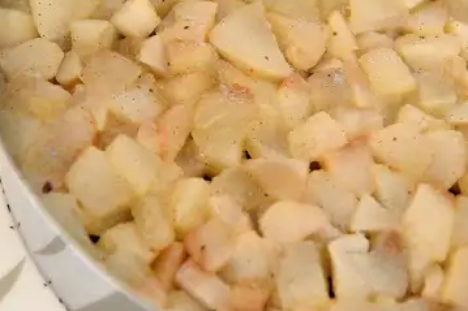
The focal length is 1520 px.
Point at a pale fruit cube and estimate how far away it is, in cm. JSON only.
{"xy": [428, 228], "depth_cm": 35.0}
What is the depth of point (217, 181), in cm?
35.7
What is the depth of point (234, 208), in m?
0.350
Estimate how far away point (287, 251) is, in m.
0.345
